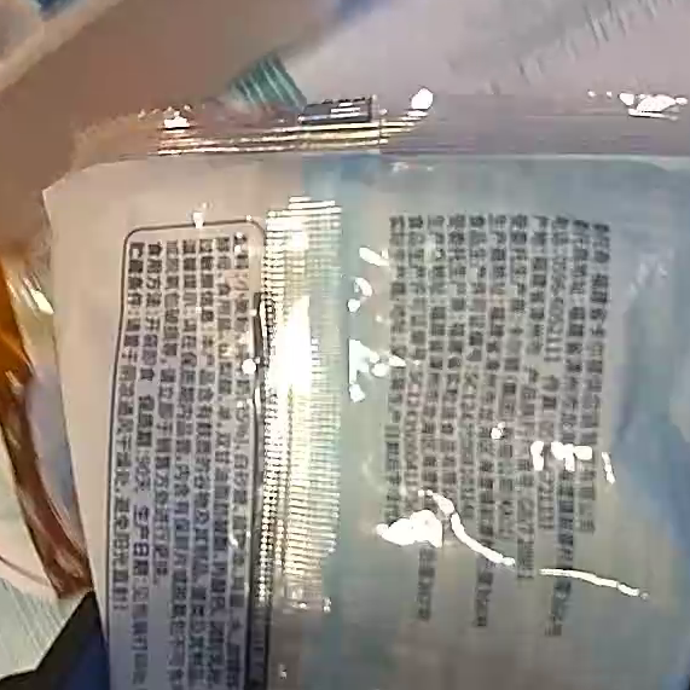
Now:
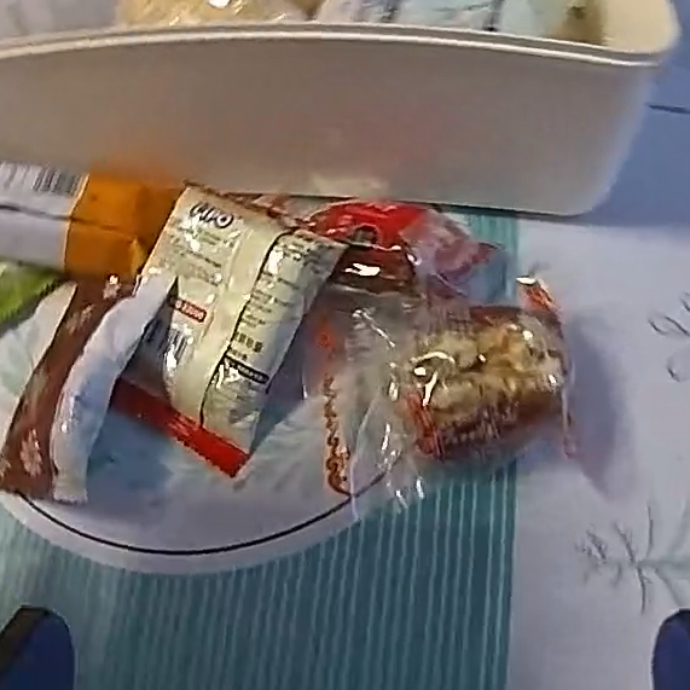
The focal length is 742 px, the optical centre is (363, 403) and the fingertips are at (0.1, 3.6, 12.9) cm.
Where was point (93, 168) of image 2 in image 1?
out of view
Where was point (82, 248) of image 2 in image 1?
out of view
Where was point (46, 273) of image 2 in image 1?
out of view
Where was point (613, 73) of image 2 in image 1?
out of view
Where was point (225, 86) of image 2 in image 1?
out of view
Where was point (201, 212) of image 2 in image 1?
[28, 275]
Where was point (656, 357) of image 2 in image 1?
[477, 92]
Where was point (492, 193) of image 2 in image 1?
[244, 59]
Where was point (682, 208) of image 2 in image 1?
out of view
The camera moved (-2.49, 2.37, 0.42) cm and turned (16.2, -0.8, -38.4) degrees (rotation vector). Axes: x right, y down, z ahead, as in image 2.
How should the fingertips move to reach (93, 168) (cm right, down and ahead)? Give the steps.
Match in image 1: out of view, so can't triangulate
Estimated depth ≈ 27.1 cm
Right of the camera ≈ -10.7 cm
Down from the camera ≈ -9.3 cm
From the fingertips = (right, down, depth) − fingertips = (-10.7, -9.3, 27.1) − (0.1, 3.6, 12.9) = (-10.8, -12.9, 14.2) cm
Between the fingers? no
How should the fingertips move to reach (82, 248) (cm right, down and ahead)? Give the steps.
Match in image 1: out of view, so can't triangulate
Estimated depth ≈ 25.3 cm
Right of the camera ≈ -10.3 cm
Down from the camera ≈ -5.7 cm
From the fingertips = (right, down, depth) − fingertips = (-10.3, -5.7, 25.3) − (0.1, 3.6, 12.9) = (-10.4, -9.3, 12.4) cm
Between the fingers? no
